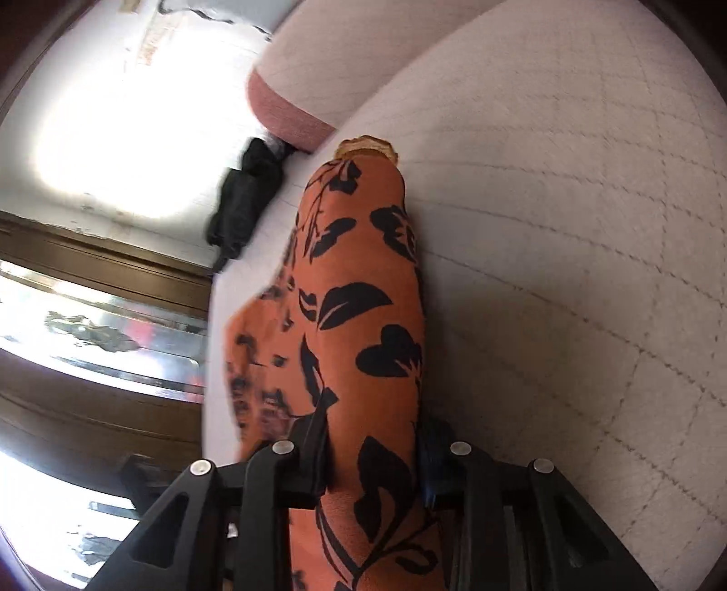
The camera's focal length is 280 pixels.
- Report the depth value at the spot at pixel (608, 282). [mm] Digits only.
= 85
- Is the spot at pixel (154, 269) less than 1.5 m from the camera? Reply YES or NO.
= YES
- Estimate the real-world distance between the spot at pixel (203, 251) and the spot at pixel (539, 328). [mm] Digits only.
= 1380
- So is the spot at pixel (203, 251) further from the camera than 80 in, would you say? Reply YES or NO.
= NO
